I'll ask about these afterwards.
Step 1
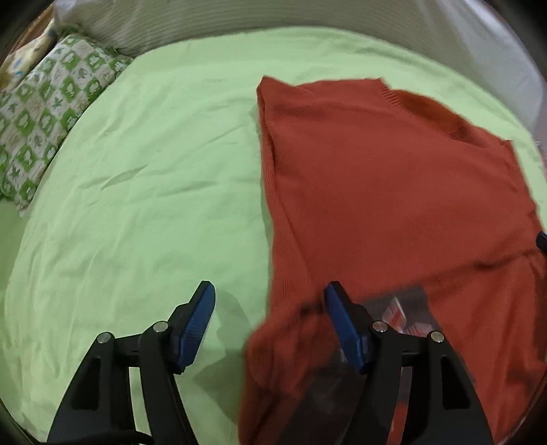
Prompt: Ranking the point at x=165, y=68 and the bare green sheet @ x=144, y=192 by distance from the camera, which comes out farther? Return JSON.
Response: {"result": "point at x=165, y=68"}

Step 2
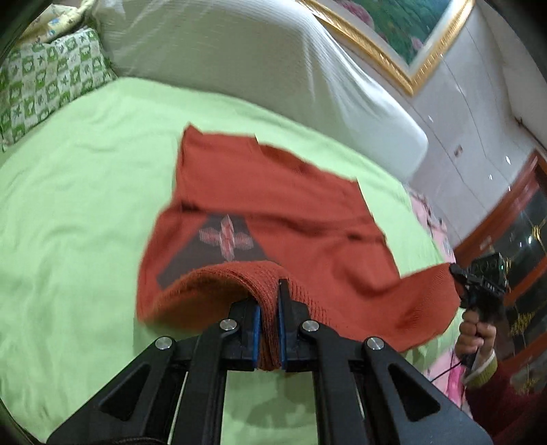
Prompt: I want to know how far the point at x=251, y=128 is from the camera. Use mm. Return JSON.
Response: {"result_mm": 511}

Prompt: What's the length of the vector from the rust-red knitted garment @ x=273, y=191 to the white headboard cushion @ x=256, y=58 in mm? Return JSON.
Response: {"result_mm": 412}

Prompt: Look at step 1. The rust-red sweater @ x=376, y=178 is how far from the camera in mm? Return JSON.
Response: {"result_mm": 150}

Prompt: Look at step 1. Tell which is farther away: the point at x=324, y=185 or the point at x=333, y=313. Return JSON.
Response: {"result": "point at x=324, y=185"}

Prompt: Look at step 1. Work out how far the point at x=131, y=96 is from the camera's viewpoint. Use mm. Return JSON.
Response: {"result_mm": 225}

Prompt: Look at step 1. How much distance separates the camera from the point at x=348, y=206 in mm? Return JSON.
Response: {"result_mm": 142}

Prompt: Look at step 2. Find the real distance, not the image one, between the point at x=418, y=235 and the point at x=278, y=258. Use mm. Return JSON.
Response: {"result_mm": 671}

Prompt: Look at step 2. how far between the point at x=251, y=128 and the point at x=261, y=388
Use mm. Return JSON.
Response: {"result_mm": 550}

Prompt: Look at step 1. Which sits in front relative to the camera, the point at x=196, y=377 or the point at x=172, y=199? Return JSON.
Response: {"result": "point at x=196, y=377"}

